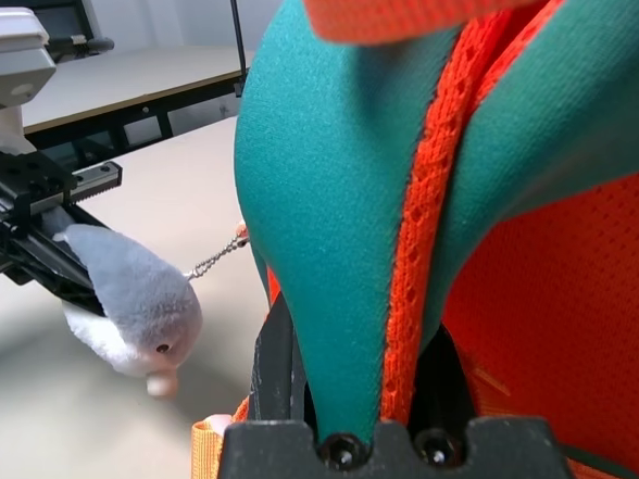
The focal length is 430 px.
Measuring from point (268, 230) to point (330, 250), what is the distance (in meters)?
0.013

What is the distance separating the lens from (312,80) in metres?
0.068

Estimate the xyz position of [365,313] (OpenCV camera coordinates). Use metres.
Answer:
(0.007, 0.012, 0.068)

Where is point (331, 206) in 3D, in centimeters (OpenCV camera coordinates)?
(0.2, -0.5, 6.8)

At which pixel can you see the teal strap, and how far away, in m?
(348, 304), 0.069 m

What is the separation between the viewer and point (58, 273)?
0.225 m

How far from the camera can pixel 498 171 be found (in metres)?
0.057

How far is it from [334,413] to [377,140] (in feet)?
0.153

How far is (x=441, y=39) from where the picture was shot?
56 millimetres

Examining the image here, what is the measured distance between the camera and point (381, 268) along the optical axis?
66mm

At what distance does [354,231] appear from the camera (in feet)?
0.219

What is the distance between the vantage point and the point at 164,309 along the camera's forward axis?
216mm

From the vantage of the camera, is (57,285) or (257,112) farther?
(57,285)

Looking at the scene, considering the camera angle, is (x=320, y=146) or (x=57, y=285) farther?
(x=57, y=285)

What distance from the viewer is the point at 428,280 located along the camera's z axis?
0.216ft

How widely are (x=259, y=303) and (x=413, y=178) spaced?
319 millimetres

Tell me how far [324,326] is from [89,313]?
0.208 meters
